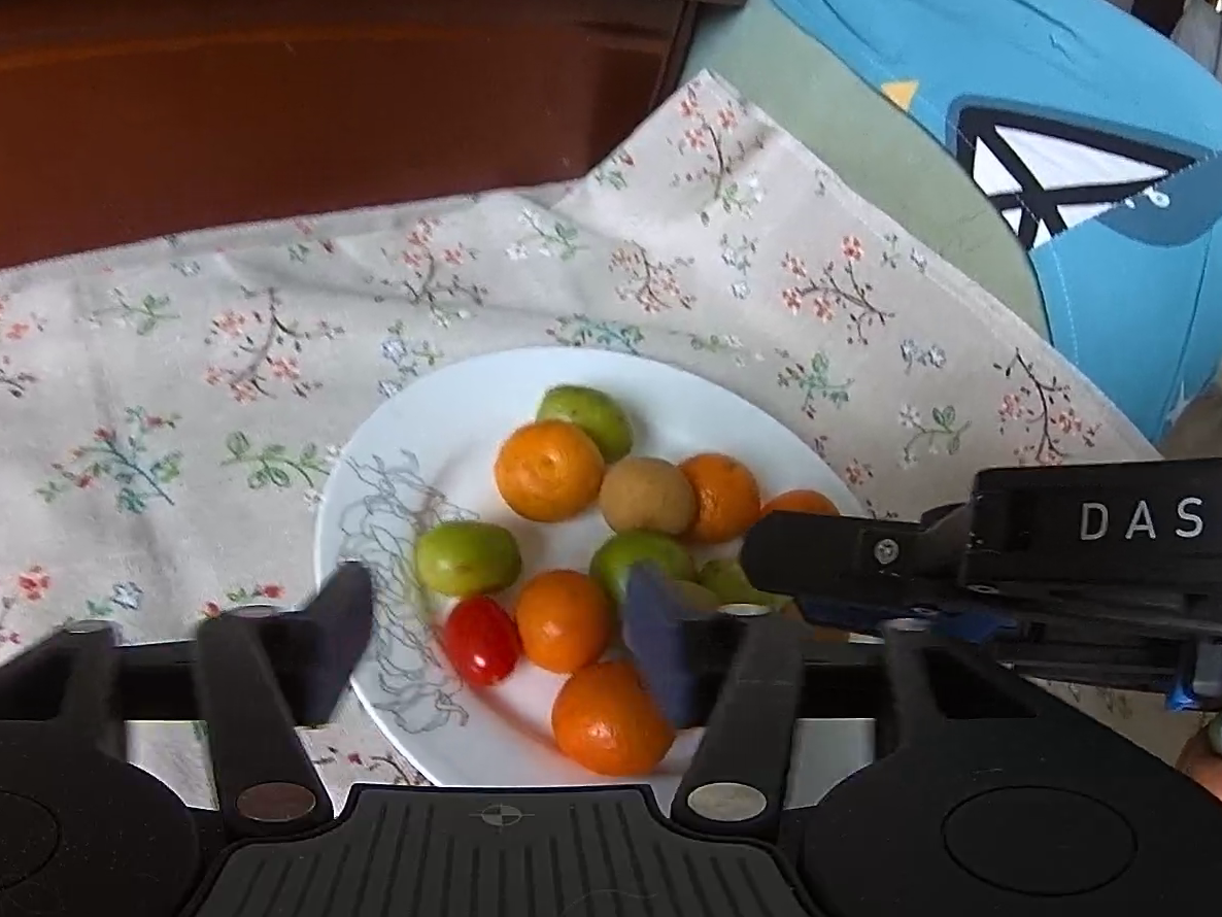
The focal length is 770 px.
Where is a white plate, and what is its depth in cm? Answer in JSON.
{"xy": [412, 469], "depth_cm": 25.7}
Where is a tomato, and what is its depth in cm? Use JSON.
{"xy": [481, 641], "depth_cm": 20.4}
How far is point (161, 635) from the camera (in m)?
0.200
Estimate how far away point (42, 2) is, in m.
0.211
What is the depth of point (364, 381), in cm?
29.5
